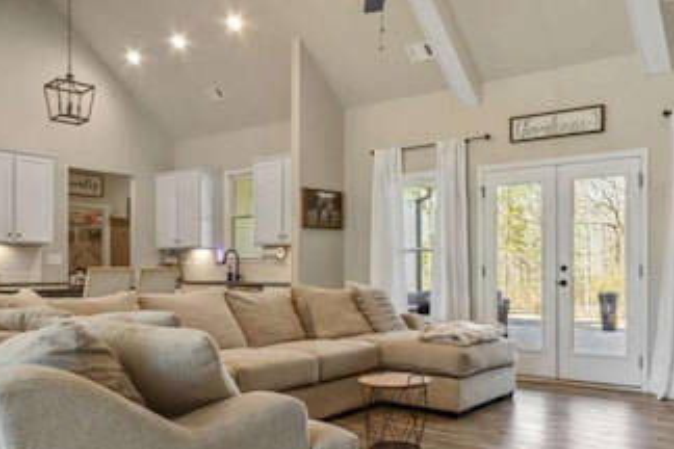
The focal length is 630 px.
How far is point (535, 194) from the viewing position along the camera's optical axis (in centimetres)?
619

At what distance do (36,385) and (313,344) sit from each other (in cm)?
348

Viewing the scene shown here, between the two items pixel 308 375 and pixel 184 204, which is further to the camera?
pixel 184 204

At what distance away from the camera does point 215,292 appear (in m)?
5.04

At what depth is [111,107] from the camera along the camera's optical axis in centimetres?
910

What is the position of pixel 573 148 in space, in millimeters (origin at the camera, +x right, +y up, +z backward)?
(2272, 718, -5957)

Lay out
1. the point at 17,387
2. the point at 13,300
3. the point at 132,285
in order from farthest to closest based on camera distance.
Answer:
the point at 132,285 → the point at 13,300 → the point at 17,387

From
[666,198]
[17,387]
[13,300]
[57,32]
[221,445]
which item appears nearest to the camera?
[17,387]

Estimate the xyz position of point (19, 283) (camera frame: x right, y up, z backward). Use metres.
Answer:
(-3.77, -0.74, -7.92)

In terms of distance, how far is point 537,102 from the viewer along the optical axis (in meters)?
6.24

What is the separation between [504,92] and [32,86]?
571 cm

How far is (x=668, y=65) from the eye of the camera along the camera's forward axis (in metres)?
5.39

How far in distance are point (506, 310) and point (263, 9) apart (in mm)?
4202

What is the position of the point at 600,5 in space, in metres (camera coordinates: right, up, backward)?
(2.29, 1.88, -5.46)

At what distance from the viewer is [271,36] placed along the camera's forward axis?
755cm

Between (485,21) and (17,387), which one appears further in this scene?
(485,21)

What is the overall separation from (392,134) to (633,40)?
9.01 feet

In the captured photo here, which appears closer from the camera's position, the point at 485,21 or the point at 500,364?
the point at 500,364

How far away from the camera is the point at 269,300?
5122mm

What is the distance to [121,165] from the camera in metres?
9.12

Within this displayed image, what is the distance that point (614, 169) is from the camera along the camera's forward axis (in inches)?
224

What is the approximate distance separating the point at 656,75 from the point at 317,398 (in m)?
4.05

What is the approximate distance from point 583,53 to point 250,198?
15.3ft
